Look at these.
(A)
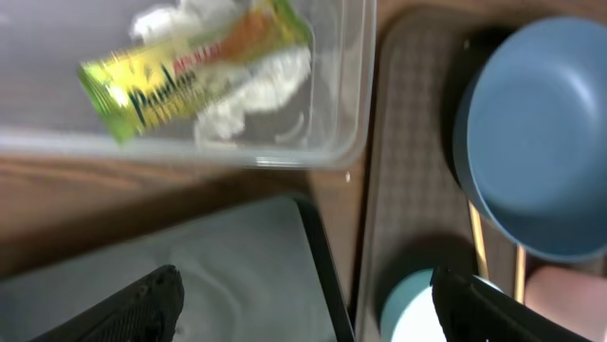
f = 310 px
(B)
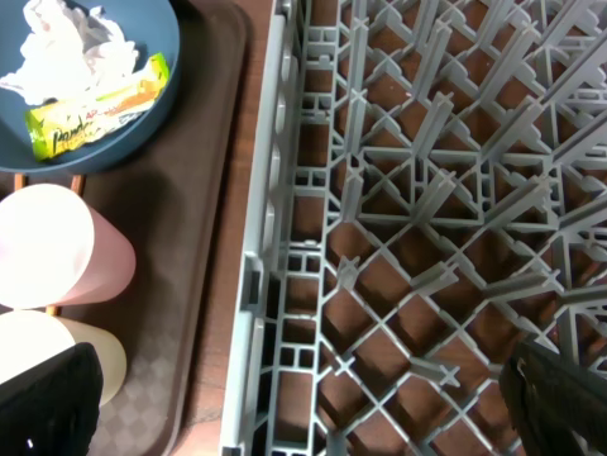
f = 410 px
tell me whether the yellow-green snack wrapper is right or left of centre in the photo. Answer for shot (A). Left.
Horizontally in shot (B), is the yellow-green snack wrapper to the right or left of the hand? Left.
